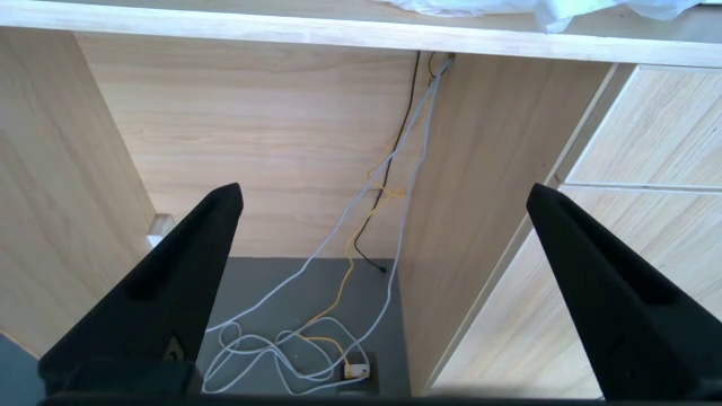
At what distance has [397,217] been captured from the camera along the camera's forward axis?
3.746 ft

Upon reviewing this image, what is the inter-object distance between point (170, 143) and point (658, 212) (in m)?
0.965

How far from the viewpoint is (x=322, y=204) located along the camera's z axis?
3.616 ft

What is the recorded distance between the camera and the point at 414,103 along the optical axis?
0.865 m

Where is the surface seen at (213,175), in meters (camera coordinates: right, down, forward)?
(-0.405, -0.101, 1.020)

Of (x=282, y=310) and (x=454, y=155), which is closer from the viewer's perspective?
(x=454, y=155)

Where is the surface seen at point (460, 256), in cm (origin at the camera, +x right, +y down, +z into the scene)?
(16.5, 7.6, 67.5)

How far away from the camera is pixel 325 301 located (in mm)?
1188

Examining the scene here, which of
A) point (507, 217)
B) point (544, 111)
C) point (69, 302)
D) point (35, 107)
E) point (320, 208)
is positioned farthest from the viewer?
point (320, 208)

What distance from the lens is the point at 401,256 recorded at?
1.214 meters

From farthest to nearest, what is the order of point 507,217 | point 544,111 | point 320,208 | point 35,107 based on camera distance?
1. point 320,208
2. point 35,107
3. point 507,217
4. point 544,111

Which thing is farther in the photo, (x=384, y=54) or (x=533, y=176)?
(x=384, y=54)

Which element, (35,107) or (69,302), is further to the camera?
(69,302)

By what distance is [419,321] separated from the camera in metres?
0.974

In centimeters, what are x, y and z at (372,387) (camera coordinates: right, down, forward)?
(1.8, 47.4, 105.2)

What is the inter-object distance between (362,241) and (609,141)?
92.1 centimetres

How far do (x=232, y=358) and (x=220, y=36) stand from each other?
1018 millimetres

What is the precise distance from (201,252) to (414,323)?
0.979 meters

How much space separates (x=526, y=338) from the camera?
659 millimetres

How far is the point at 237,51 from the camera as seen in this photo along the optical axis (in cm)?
78.7

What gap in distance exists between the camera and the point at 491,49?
259 mm

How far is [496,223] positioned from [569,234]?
1.470 ft

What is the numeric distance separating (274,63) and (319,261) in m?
0.668
